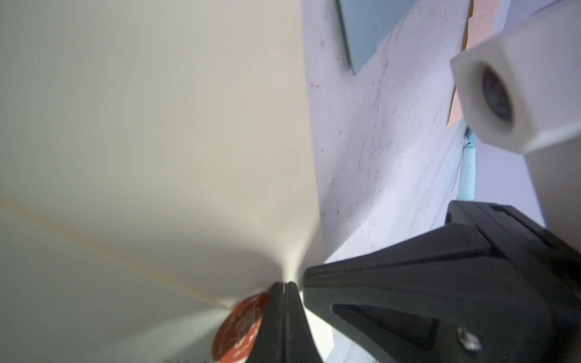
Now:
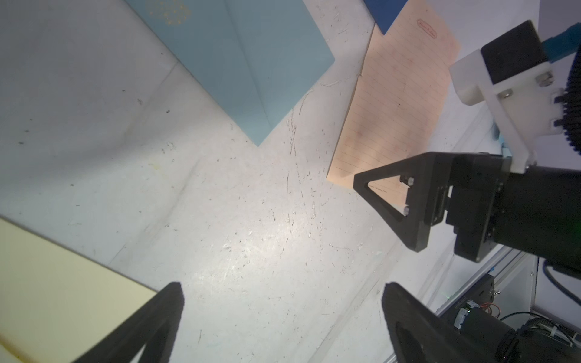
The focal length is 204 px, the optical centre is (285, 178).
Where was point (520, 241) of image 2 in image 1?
moved
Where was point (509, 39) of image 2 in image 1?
moved
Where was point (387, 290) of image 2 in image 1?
on the gripper
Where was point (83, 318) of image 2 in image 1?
out of view
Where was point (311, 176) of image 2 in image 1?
[381, 149]
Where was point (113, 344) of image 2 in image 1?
on the gripper
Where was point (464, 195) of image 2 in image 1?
moved
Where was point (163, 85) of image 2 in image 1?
out of view
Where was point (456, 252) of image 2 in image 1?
moved
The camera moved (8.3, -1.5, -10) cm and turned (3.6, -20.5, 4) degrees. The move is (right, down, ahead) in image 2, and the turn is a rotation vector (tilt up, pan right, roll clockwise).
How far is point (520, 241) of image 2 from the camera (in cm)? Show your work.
Match in image 1: it moved, so can't triangulate
Estimated depth: about 13.2 cm
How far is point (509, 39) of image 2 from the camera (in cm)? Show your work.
Match in image 1: it moved, so can't triangulate
Estimated depth: about 13.7 cm
